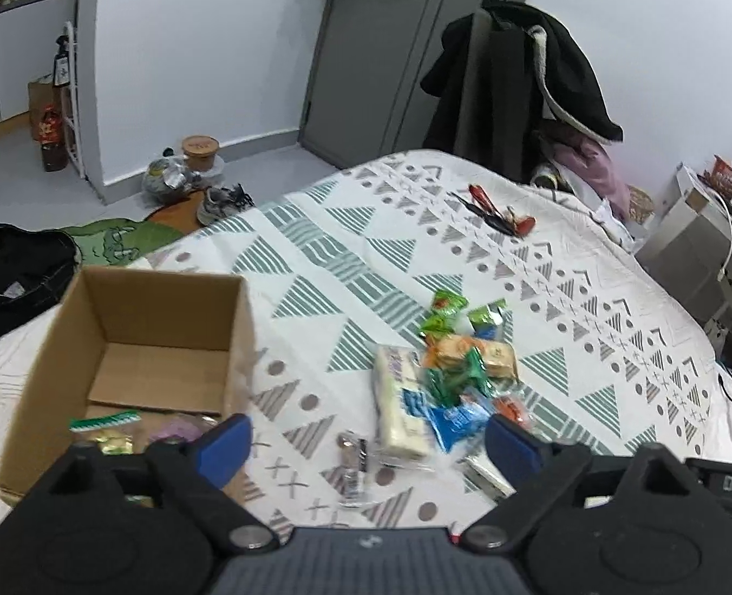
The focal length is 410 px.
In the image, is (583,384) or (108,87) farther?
(108,87)

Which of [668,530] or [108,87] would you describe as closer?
[668,530]

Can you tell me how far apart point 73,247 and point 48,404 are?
34.39 inches

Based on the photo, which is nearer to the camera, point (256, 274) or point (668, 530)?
point (668, 530)

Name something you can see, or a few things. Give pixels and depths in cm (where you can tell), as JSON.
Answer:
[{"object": "small dark-wrapped sweet", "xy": [353, 463], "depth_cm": 31.5}, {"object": "black garment", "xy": [1, 281]}, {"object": "open cardboard box", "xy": [158, 308], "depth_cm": 31.9}, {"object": "bed", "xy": [564, 287], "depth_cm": 57.3}]

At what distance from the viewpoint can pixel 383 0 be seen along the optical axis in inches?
47.17

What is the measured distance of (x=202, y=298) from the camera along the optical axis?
31.7 cm

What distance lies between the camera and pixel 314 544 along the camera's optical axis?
0.181 feet

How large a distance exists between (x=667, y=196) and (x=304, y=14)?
143.8 centimetres

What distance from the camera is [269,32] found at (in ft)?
4.145

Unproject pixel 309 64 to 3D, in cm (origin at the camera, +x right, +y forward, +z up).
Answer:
(-24.2, 151.4, 100.3)

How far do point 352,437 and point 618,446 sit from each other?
30.4 cm

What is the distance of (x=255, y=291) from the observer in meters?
0.431

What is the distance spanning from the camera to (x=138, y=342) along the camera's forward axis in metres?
0.343

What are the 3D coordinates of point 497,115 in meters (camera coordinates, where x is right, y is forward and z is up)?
(0.279, 0.767, 0.392)

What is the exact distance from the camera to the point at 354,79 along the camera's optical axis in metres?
1.455

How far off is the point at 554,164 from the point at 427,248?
53.0 centimetres

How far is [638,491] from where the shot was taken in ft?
0.200
